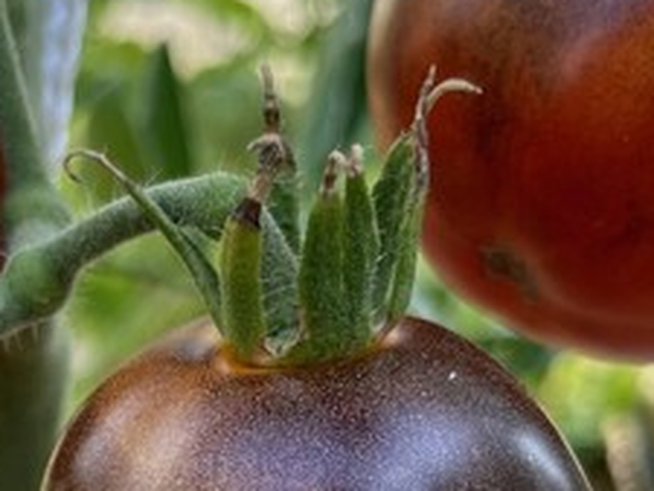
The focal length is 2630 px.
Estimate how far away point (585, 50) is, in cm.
29.4
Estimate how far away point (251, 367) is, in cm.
26.7
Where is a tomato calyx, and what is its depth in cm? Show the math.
Location: (312, 251)
Opposite edges: (207, 312), (478, 94)
Apparent size = sqrt((478 - 207)**2 + (312 - 94)**2) = 348 px
Real size ~ 3.5 cm
Distance = focal length * real size / apparent size = 2630 * 3.5 / 348 = 26.5 cm
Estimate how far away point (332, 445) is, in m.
0.260
